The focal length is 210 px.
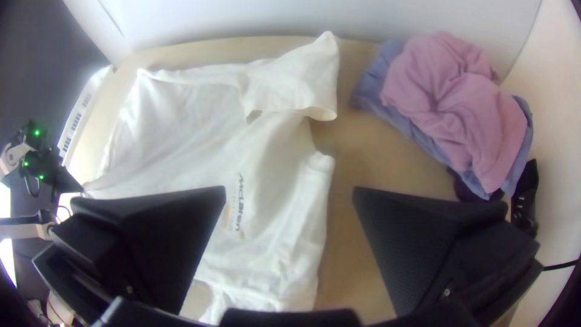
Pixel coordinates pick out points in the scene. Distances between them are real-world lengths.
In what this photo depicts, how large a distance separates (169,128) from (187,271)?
37.6 cm

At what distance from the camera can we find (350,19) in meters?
0.513

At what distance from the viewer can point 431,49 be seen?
0.216 meters

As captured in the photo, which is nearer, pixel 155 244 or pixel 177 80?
pixel 155 244

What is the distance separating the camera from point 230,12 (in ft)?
1.963

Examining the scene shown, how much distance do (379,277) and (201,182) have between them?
29.3 cm

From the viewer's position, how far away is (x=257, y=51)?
1.391 ft

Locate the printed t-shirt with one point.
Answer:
(265,152)

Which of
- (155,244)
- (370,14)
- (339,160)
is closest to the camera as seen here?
(155,244)

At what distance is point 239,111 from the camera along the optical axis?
0.355m

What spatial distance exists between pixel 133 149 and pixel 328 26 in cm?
62.2

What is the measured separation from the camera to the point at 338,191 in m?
0.268

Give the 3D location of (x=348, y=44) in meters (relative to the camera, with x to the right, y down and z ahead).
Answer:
(0.119, -0.197, 0.392)

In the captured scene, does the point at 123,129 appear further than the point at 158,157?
Yes

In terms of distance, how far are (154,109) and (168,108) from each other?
5.3cm

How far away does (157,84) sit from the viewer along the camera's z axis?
0.453m

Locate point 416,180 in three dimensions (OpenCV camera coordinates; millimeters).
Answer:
(177, 59, 251)

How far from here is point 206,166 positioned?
1.032 ft
